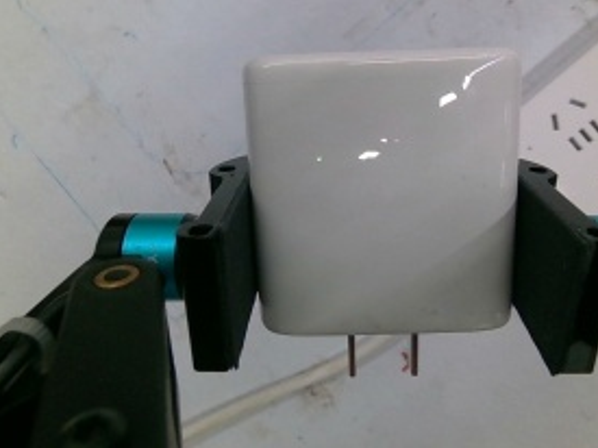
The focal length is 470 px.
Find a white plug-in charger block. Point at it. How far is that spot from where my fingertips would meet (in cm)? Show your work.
Where the fingertips would meet: pixel (377, 195), depth ≈ 11.2 cm
White plug-in charger block: pixel (383, 127), depth ≈ 8.5 cm
Ahead = object depth − fingertip depth = 8.5 − 11.2 = -2.7 cm
Right of the fingertips ≈ -0.1 cm
Down from the fingertips ≈ -1.3 cm
Distance = √(ahead² + right² + down²) = √((-2.7)² + (-0.1)² + (-1.3)²) = 3.0 cm
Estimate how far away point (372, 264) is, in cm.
9.1
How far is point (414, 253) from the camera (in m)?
0.09
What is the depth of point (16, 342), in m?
0.07
